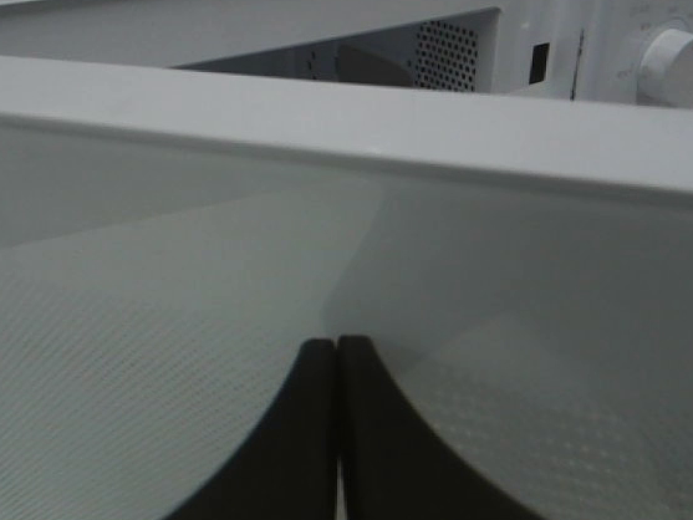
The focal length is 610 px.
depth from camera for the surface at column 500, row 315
111 mm
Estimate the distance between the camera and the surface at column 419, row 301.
114 mm
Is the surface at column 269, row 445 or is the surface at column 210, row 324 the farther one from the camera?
the surface at column 210, row 324
